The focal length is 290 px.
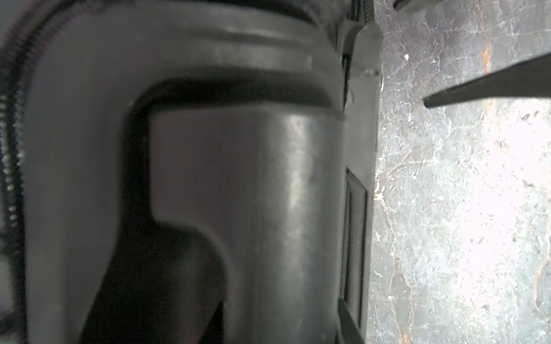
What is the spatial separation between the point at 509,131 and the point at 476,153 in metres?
0.027

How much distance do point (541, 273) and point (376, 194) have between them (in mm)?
135

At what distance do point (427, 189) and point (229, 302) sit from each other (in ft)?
0.739

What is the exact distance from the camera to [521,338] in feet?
0.787

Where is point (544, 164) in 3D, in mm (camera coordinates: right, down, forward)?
(203, -6, 219)

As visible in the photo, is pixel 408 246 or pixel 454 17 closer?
pixel 454 17

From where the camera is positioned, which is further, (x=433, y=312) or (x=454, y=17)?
(x=433, y=312)

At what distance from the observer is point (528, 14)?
206 millimetres

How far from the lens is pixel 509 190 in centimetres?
22.7

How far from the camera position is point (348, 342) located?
0.076 m

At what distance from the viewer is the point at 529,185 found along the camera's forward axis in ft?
0.732

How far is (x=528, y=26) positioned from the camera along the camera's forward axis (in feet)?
0.681

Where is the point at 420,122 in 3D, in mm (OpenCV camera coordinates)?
(118, -38, 234)

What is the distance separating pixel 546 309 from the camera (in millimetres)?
233

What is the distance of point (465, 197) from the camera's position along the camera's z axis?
236 millimetres

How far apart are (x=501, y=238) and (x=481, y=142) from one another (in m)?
0.073

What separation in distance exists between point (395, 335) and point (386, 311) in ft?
0.071

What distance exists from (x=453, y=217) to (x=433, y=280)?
5.4cm

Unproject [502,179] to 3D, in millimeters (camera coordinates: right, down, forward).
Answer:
(177, 5, 227)

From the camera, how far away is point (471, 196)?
234mm
